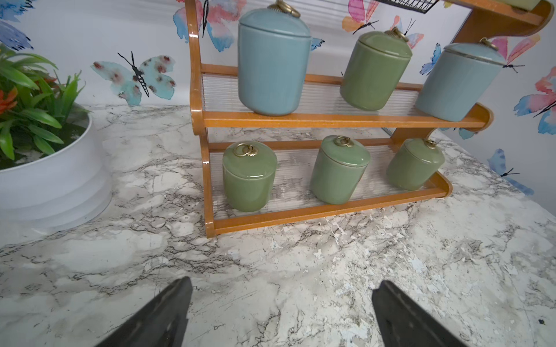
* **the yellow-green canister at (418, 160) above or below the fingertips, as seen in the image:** above
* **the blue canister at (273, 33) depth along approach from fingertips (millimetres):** 143
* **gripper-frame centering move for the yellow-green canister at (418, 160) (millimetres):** 249 to the right, 48 down
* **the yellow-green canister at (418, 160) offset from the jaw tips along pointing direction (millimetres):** 265
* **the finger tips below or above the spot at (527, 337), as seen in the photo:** above
